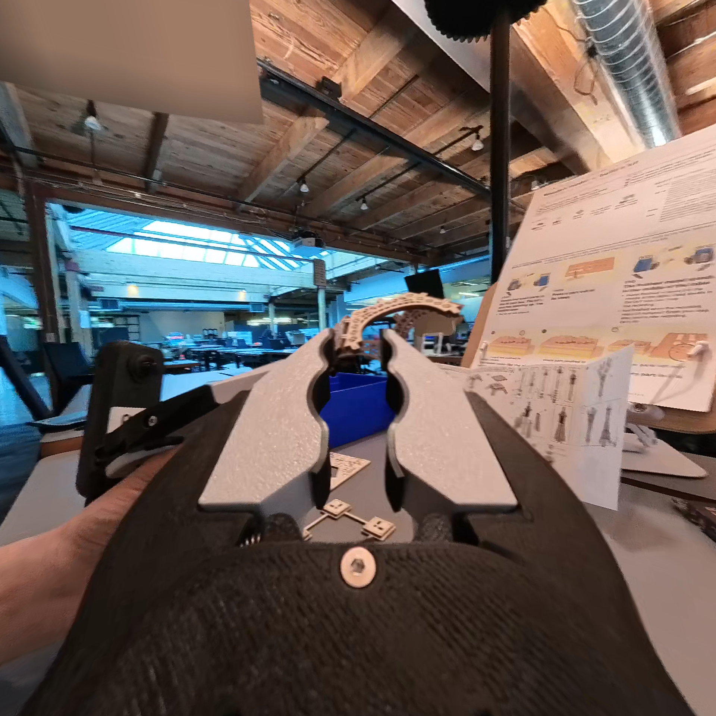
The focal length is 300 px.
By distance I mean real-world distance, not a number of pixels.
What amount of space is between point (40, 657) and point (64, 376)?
3.19m

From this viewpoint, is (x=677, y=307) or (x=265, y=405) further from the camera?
(x=677, y=307)

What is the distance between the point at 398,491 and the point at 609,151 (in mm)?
4986

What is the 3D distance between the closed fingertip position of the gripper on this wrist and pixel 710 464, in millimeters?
568

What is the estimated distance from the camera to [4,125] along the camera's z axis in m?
2.96

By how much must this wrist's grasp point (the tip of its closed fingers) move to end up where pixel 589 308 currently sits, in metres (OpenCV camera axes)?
(0.328, -0.056, 0.273)

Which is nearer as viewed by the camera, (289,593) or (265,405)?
(289,593)

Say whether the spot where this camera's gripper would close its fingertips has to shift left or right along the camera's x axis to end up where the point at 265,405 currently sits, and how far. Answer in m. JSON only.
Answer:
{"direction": "left", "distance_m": 0.027}

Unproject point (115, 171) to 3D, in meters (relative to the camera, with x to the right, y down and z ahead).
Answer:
(-3.084, -2.368, 3.819)

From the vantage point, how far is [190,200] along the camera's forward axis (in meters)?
4.79

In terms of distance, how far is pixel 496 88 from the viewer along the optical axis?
82.0 cm

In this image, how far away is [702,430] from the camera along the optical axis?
0.30m

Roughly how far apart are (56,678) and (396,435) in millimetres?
68

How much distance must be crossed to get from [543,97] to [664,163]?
9.800ft

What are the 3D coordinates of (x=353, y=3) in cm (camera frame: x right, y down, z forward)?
(-3.5, -269.8, 228.6)

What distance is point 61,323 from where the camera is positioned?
13.442ft

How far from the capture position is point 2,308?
4.71 metres

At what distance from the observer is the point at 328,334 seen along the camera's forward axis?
0.409ft

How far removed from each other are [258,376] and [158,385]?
129 mm

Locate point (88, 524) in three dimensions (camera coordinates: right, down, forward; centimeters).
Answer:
(-14.1, 8.7, 15.7)

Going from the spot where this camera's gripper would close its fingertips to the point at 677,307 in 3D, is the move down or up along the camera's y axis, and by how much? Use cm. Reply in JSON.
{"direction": "up", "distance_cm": 4.5}

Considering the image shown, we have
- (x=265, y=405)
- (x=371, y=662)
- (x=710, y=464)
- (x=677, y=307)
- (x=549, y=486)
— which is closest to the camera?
(x=371, y=662)

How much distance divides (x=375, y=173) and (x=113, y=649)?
4.99 meters

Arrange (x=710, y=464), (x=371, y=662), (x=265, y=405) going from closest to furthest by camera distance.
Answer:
1. (x=371, y=662)
2. (x=265, y=405)
3. (x=710, y=464)

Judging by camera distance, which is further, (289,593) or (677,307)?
(677,307)

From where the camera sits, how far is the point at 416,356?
11.1 centimetres

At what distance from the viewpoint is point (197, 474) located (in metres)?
0.07
